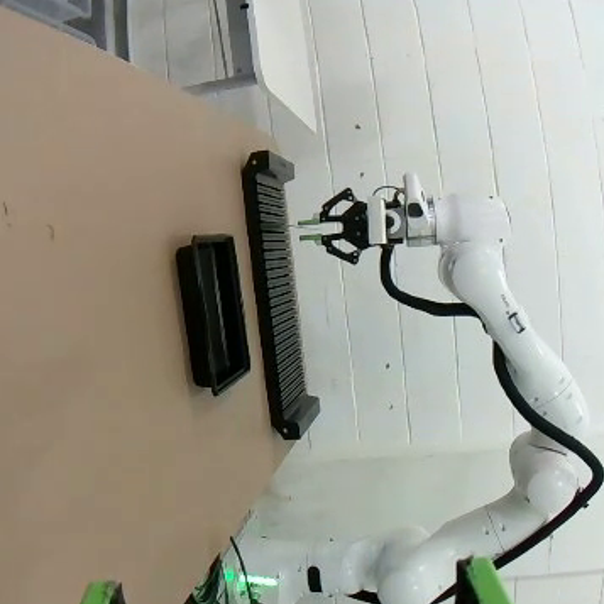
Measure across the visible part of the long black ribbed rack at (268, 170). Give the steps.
Real size ≈ 48.0 cm
Edge pixels: (265, 150), (296, 438)
Size in the image = √((296 − 265)² + (438 − 150)²) = 290 px
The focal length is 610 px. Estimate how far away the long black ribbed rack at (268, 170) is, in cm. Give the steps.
Distance = focal length × real size ÷ size in the image = 610 × 48.0 ÷ 290 = 101.0 cm
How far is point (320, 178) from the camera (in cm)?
203.5
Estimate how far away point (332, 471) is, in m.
2.241
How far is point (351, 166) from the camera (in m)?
2.000
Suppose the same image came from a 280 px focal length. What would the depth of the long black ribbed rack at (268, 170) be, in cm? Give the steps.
Distance = focal length × real size ÷ size in the image = 280 × 48.0 ÷ 290 = 46.3 cm
